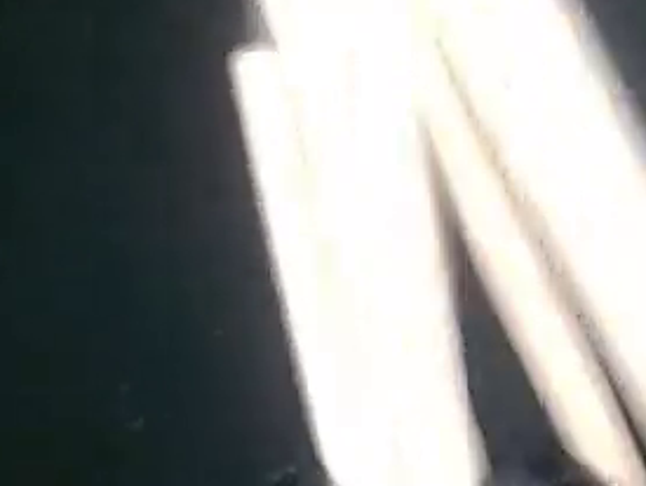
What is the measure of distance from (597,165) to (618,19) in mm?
14

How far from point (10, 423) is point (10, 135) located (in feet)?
0.105

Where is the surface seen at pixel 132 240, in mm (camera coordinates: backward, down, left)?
(-113, 0, 19)

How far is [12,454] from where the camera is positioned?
122 mm

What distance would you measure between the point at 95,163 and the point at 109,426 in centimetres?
2.9

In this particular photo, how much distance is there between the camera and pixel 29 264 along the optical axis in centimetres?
11.5

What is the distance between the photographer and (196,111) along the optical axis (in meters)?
0.109

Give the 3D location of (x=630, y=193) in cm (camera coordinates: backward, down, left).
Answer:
(-10.5, -0.5, -3.1)

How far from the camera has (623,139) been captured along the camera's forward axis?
104 mm

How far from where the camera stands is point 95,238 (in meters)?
0.114

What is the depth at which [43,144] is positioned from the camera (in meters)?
0.112

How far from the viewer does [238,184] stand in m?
0.110

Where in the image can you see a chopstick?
[384, 376]

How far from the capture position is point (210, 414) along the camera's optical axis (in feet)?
0.385
